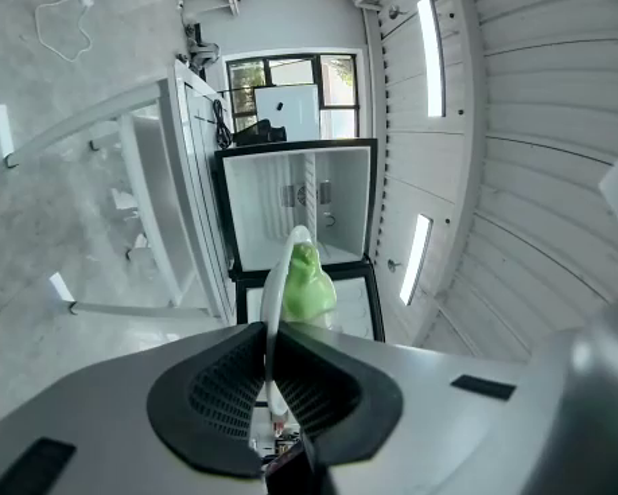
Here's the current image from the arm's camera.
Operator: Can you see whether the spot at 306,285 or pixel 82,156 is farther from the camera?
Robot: pixel 82,156
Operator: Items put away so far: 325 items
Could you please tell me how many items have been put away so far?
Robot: 325 items
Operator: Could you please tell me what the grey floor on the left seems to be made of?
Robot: Concrete
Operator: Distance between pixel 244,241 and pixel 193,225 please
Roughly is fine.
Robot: 224 mm
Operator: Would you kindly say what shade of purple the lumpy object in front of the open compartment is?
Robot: It's light green, not purple
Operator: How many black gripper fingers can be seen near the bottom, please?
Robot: There are two black gripper fingers.
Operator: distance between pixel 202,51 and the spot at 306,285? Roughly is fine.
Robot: 3298 mm
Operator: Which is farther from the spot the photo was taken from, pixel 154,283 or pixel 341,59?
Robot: pixel 341,59
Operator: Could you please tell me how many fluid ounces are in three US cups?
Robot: There are 24 US fluid ounces in three US cups.
